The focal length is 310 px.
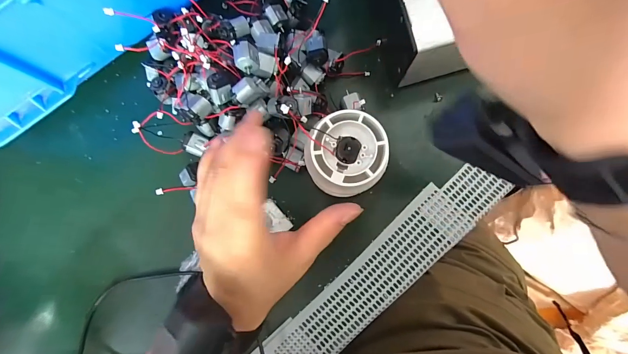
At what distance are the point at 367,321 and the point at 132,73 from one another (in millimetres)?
336

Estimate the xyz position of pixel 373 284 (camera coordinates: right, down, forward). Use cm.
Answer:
(5.5, 10.0, 28.6)

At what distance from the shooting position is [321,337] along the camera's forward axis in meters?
0.284

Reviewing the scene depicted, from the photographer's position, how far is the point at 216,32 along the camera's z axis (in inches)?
11.21

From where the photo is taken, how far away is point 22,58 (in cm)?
24.1

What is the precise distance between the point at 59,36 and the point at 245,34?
0.482 ft

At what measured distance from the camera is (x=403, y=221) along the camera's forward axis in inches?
11.44

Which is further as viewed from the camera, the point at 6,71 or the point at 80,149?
the point at 80,149

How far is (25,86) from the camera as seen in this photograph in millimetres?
263

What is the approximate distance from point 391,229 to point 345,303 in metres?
0.081

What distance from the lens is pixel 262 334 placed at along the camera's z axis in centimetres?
29.8

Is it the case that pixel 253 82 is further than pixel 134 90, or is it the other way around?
pixel 134 90

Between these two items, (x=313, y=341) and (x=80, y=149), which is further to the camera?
(x=80, y=149)

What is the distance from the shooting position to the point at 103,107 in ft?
1.025

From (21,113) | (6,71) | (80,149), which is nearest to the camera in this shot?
(6,71)

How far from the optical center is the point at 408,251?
0.942 feet

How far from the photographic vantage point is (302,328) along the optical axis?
0.938 feet

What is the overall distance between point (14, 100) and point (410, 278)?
0.388 meters

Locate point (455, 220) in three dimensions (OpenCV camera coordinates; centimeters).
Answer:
(13.2, 4.0, 28.5)

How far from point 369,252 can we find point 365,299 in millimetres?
44

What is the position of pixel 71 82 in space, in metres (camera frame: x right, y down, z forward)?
(-0.226, -0.088, 0.286)

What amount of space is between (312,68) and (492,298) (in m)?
0.310

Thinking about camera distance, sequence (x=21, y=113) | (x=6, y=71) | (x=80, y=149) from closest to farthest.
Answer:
(x=6, y=71) < (x=21, y=113) < (x=80, y=149)
